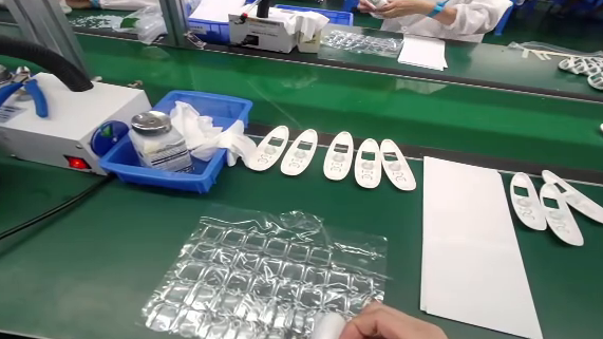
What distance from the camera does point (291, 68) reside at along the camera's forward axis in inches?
33.69

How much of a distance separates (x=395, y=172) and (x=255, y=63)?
564 millimetres

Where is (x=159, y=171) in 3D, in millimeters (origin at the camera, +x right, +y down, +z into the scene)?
(-176, 1, 428)

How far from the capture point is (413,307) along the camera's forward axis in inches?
15.09

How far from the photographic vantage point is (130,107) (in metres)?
0.45

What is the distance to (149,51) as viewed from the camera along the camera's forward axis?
0.82 metres

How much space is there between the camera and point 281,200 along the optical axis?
469 millimetres

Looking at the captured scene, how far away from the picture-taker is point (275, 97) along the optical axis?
1062mm

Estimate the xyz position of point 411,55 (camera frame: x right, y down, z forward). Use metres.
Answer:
(0.304, -0.415, 0.833)

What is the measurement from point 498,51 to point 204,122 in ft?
3.38

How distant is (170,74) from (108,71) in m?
0.26

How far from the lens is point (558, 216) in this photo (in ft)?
1.56

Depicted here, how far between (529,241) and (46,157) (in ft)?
2.13

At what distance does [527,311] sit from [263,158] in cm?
39.2

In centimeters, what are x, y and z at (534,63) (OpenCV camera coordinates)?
(71.4, -42.3, 90.8)

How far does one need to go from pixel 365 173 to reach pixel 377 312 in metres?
0.26

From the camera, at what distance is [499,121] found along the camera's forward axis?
72.6 cm

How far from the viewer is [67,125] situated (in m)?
0.41
